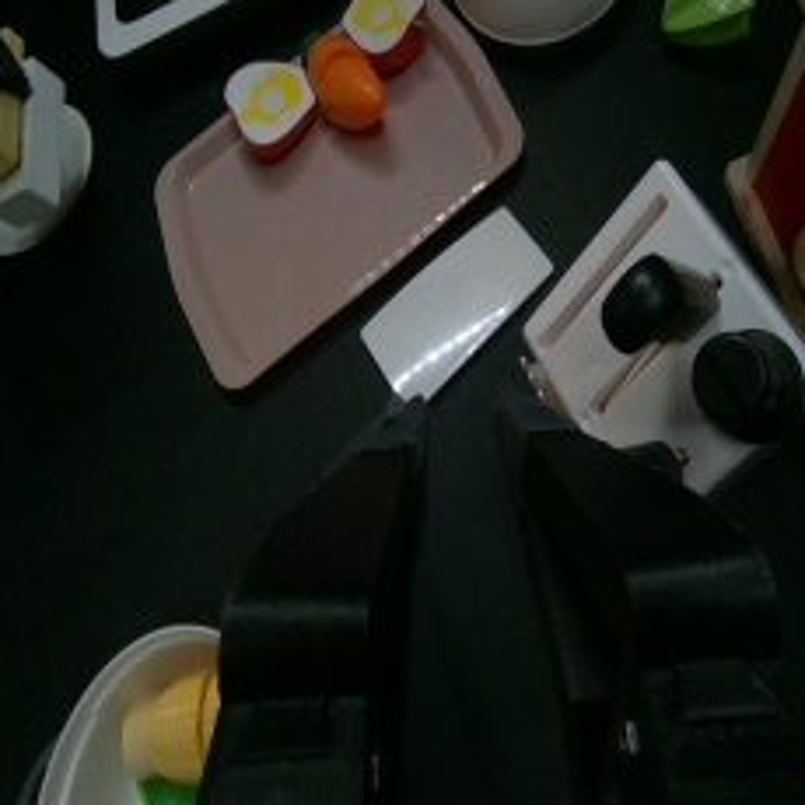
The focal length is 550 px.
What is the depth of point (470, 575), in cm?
28.0
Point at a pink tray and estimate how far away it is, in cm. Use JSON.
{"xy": [330, 225], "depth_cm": 35.9}
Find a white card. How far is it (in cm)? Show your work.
Position in the image: (460, 302)
Opposite edges: (420, 269), (489, 338)
Apparent size = sqrt((489 - 420)**2 + (338 - 269)**2) = 98 px
Real size ~ 5.5 cm
Distance from the camera = focal length * real size / apparent size = 550 * 5.5 / 98 = 30.9 cm
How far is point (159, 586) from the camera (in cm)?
30.2
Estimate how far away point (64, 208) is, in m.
0.395
